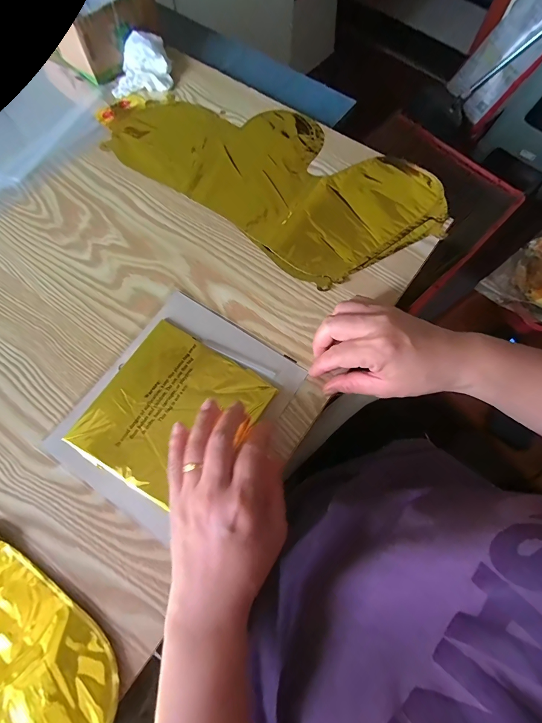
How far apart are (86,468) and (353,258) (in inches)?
13.26

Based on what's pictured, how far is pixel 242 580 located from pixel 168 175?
0.44m

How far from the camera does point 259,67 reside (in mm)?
533

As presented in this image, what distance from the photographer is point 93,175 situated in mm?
426

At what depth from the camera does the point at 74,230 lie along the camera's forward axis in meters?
0.40

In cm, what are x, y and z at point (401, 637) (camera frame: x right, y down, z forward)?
(7.6, 16.0, 19.8)

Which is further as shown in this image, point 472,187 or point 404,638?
point 472,187

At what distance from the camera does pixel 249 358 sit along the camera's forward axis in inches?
13.30

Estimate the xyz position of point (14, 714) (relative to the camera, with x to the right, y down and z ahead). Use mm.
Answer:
(-180, 248, 240)

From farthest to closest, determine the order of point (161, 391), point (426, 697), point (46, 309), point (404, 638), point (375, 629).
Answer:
point (46, 309), point (161, 391), point (375, 629), point (404, 638), point (426, 697)

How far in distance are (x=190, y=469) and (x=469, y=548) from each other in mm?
189

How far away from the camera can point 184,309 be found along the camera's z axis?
0.36m

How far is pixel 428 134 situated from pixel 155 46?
2.052 feet

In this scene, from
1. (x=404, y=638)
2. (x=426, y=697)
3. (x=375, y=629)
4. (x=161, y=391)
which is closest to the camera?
(x=426, y=697)

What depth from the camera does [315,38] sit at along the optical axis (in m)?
1.49

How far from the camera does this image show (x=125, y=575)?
27.4 centimetres

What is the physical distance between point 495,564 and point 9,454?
0.38 meters

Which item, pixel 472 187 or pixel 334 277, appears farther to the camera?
pixel 472 187

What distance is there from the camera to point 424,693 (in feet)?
0.55

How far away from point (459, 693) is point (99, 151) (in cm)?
59.6

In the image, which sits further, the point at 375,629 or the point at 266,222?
the point at 266,222

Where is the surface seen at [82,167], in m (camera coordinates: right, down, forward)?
(-0.238, -0.245, 0.431)

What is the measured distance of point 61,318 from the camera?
357mm
